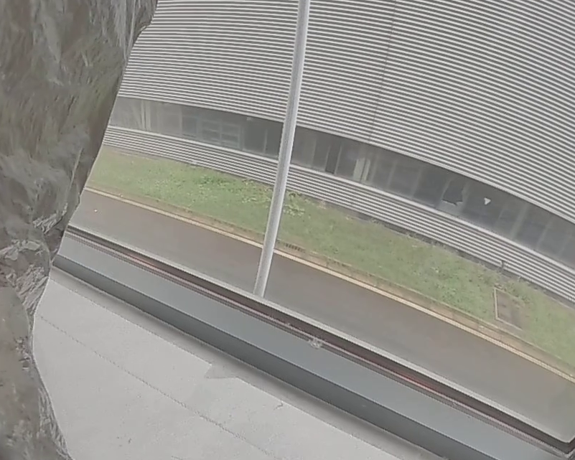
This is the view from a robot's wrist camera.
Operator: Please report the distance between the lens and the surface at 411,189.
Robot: 47.8 cm
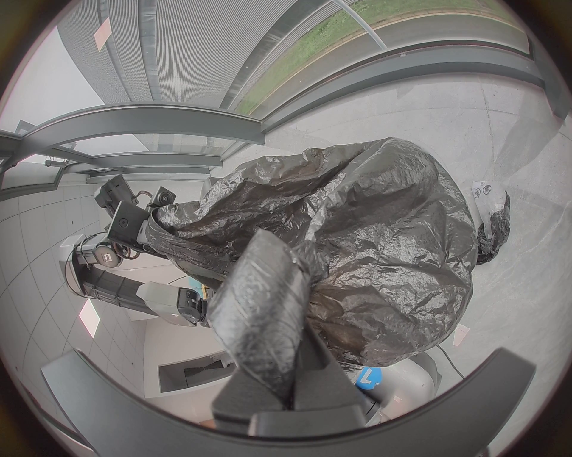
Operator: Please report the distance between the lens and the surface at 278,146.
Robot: 82.5 cm
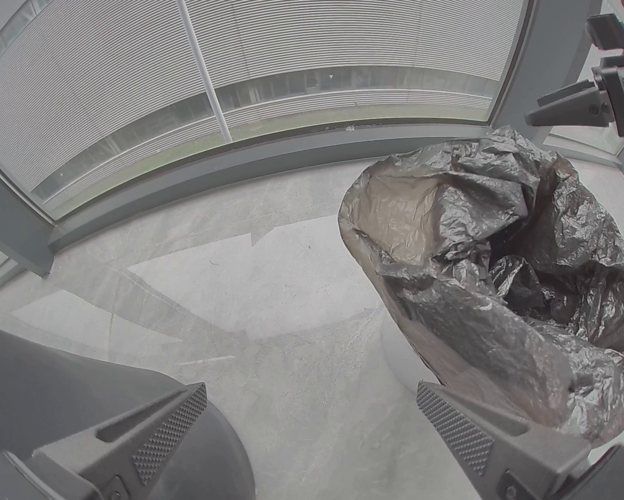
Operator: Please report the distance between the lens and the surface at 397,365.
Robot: 26.9 cm
